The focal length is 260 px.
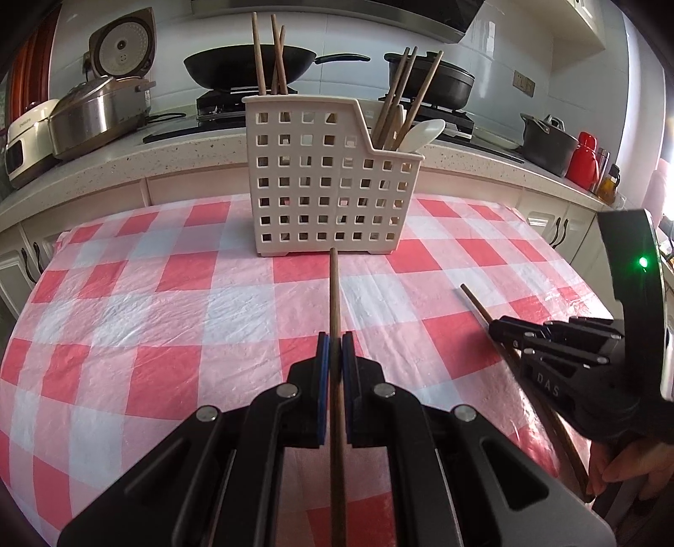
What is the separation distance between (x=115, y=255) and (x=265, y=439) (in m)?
0.307

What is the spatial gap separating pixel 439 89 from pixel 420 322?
0.581 meters

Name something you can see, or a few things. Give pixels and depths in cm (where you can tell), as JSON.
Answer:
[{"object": "white perforated basket", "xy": [328, 189], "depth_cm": 20.8}, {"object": "speckled counter", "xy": [127, 164], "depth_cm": 24.6}, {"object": "black pot", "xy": [442, 84], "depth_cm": 45.1}, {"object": "brown chopstick", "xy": [333, 290]}, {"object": "red bottle", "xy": [584, 159]}, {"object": "rice cooker", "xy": [101, 113]}]

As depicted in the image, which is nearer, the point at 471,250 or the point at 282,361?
the point at 282,361

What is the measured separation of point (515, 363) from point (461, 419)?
160 mm

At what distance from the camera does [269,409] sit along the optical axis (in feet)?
0.218

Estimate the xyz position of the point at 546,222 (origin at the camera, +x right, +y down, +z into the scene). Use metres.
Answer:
(0.619, -0.161, 0.568)

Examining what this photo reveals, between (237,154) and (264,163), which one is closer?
(264,163)

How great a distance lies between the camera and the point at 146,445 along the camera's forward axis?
0.100 metres

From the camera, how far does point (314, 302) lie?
207 millimetres

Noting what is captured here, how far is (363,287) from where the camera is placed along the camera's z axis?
225 mm

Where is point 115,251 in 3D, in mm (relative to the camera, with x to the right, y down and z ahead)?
(-269, -31, 233)

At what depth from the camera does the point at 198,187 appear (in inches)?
12.74

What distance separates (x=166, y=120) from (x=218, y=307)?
2.397 ft

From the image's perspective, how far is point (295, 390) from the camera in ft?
0.246

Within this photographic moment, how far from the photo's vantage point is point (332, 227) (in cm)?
23.4

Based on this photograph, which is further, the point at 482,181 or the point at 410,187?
the point at 482,181

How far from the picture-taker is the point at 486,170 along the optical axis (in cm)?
38.6
